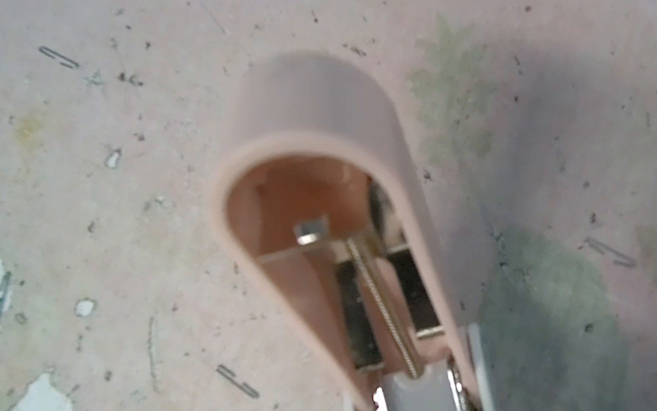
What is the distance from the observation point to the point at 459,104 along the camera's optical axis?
0.12 m

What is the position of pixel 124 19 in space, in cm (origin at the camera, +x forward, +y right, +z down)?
(15.6, -5.0, -4.4)

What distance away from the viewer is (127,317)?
13.7 centimetres

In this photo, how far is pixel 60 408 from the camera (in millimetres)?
138

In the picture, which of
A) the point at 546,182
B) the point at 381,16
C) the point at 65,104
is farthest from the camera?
the point at 65,104

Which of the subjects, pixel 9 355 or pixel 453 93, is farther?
pixel 9 355

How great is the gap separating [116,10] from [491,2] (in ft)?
0.33

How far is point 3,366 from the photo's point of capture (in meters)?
0.15

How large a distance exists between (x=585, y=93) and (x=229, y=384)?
108 mm

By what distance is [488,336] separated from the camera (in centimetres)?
10.6

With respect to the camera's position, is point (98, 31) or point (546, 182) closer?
point (546, 182)

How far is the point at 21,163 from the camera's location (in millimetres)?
157

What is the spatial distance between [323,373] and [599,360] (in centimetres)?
6.4

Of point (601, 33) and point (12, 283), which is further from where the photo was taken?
point (12, 283)

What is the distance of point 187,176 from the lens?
0.14 metres

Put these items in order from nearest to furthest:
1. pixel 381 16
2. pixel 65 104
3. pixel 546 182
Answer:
1. pixel 546 182
2. pixel 381 16
3. pixel 65 104

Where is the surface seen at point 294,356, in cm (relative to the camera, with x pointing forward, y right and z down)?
(12.1, -0.7, 3.4)

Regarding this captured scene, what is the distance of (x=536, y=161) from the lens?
4.36 inches

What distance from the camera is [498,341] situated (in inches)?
4.13

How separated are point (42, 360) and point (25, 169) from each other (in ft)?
0.15

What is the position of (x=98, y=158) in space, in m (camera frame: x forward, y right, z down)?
(0.150, -0.056, -0.010)

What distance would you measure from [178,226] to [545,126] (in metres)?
0.09
